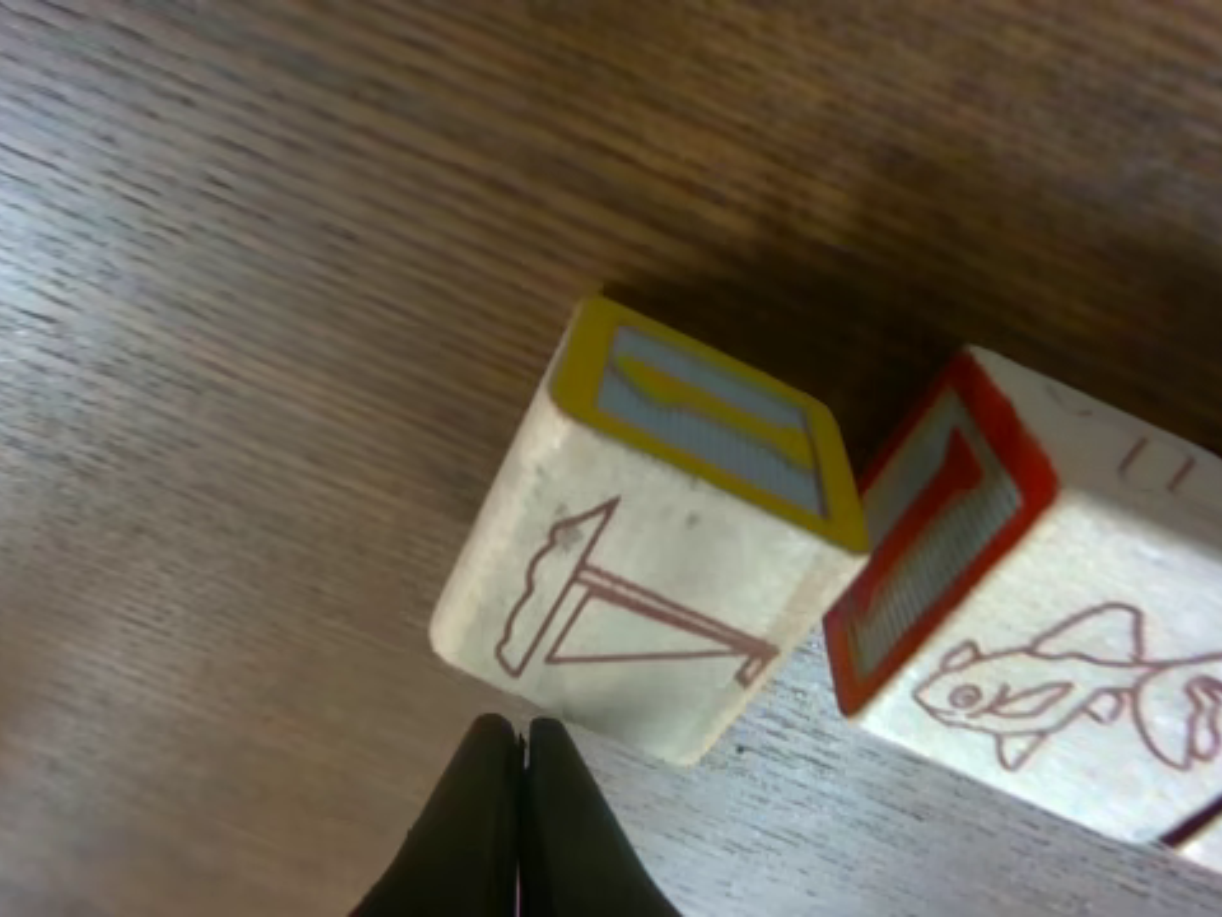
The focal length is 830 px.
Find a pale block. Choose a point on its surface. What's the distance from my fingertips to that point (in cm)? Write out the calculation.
Where the fingertips would meet: at (512, 759), depth: about 9.5 cm
Pale block: at (1085, 615), depth: about 6.5 cm
Forward = object depth - fingertip depth = 6.5 - 9.5 = -3.0 cm
Right of the fingertips: about 4.6 cm
Down from the fingertips: about -2.2 cm
Straight-line distance = sqrt(forward^2 + right^2 + down^2) = sqrt((-3.0)^2 + 4.6^2 + (-2.2)^2) = 5.9 cm
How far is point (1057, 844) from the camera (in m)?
0.115
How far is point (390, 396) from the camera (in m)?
0.102
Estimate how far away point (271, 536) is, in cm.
11.7
